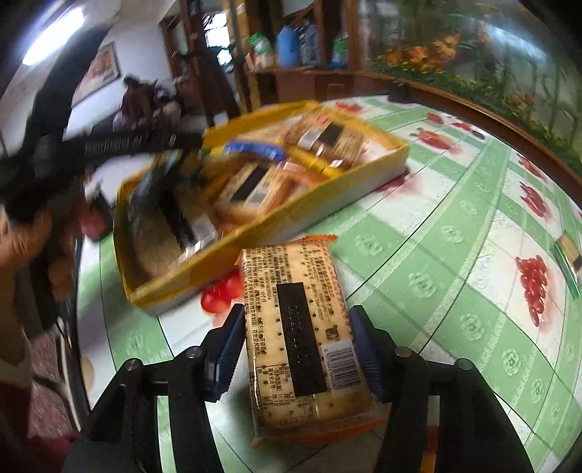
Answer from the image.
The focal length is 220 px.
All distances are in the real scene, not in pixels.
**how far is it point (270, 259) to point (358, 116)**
365 mm

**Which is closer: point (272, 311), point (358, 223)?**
point (272, 311)

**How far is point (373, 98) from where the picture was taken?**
456 mm

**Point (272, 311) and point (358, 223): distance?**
109 mm

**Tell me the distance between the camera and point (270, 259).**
130 mm

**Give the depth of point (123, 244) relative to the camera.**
145 mm

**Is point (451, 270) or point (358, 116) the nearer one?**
point (451, 270)

